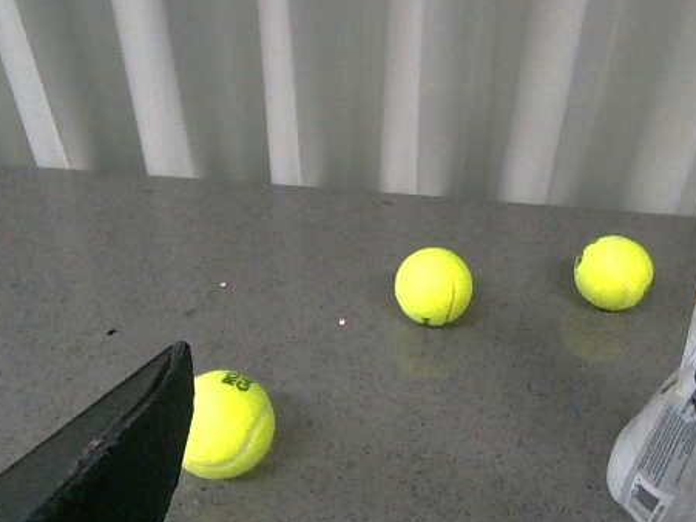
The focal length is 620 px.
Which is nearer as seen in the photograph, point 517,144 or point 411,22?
point 411,22

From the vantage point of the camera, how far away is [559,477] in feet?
1.34

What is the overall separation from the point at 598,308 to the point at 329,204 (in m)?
0.32

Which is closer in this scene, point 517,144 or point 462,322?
point 462,322

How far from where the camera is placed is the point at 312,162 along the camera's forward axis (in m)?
0.74

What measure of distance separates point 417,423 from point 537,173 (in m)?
0.38

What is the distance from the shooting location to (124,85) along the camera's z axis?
2.403 feet

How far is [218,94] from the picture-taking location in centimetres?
72.9

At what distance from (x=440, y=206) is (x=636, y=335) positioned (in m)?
0.28

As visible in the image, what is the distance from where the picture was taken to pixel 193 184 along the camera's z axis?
754 millimetres

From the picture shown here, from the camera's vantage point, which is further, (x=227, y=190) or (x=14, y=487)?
(x=227, y=190)

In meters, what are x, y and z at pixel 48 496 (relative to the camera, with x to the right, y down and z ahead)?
(-0.032, 0.025, 0.069)

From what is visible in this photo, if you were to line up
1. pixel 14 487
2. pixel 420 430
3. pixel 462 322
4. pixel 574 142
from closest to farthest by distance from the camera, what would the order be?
pixel 14 487, pixel 420 430, pixel 462 322, pixel 574 142

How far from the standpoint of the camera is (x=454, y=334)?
0.53 metres

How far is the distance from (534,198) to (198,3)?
0.44m

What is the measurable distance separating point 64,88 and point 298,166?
288 mm

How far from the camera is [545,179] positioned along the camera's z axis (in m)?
0.71

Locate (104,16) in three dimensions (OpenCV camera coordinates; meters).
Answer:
(-0.270, -0.271, 0.686)

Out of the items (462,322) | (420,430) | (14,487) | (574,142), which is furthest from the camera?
(574,142)

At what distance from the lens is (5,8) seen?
661 mm

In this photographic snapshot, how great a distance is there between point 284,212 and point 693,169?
0.47 metres

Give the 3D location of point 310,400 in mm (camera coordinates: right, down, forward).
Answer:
(-27, 104, 465)

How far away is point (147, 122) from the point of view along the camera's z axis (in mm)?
739
